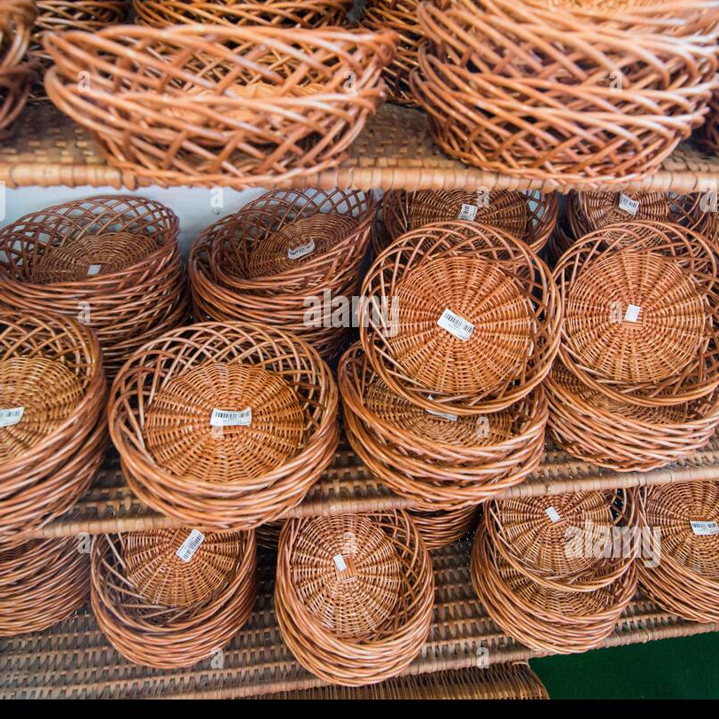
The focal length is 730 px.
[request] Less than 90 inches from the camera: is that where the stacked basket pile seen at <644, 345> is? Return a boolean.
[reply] true
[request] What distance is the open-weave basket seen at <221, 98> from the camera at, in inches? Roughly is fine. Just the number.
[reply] 24
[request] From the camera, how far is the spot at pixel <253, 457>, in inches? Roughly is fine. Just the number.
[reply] 34
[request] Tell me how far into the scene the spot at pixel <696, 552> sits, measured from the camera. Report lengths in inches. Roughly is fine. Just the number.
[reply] 43
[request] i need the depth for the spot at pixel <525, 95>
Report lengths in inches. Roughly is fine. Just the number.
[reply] 26
